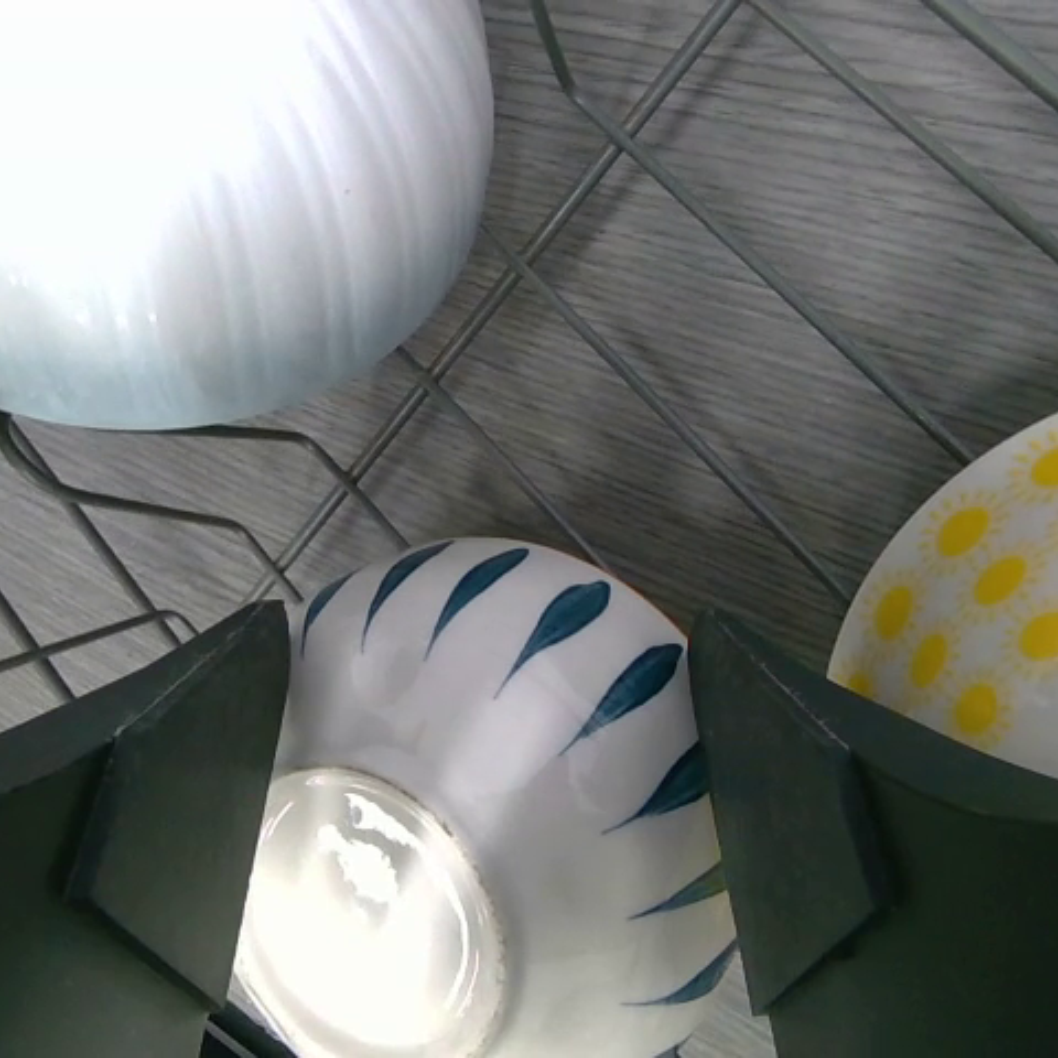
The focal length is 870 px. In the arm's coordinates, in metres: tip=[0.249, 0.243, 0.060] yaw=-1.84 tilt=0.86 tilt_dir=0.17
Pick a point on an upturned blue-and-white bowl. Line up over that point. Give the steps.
Upturned blue-and-white bowl: at (525, 706)
Where the gripper would land: (489, 632)
Error right in the image: about 0.016 m
Error up in the image: about -0.005 m
Image right, in the arm's axes = (cos(yaw), sin(yaw)) = (cos(-1.84), sin(-1.84)) = (-0.266, -0.964)
Image up, in the arm's axes = (-sin(yaw), cos(yaw)) = (0.964, -0.266)
Move = error right * image right + error up * image up = 0.016 * (-0.266, -0.964) + (-0.005) * (0.964, -0.266) = (-0.009, -0.014) m
Target = tip + move = (0.249, 0.243) + (-0.009, -0.014) = (0.240, 0.229) m
Distance to move = sqrt((-0.009)^2 + (-0.014)^2) = 0.017 m
Lined up before moving (within 0.02 m)? 0.017 < 0.02, so yes
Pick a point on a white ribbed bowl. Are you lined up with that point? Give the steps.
White ribbed bowl: at (131, 199)
Where the gripper would land: (489, 632)
Error right in the image: about -0.026 m
Error up in the image: about 0.063 m
Image right, in the arm's axes = (cos(yaw), sin(yaw)) = (cos(-1.84), sin(-1.84)) = (-0.266, -0.964)
Image up, in the arm's axes = (-sin(yaw), cos(yaw)) = (0.964, -0.266)
Move = error right * image right + error up * image up = -0.026 * (-0.266, -0.964) + 0.063 * (0.964, -0.266) = (0.068, 0.008) m
Target = tip + move = (0.249, 0.243) + (0.068, 0.008) = (0.317, 0.251) m
Distance to move = sqrt(0.068^2 + 0.008^2) = 0.068 m
Lined up (within 0.02 m)? 0.068 >= 0.02, so no
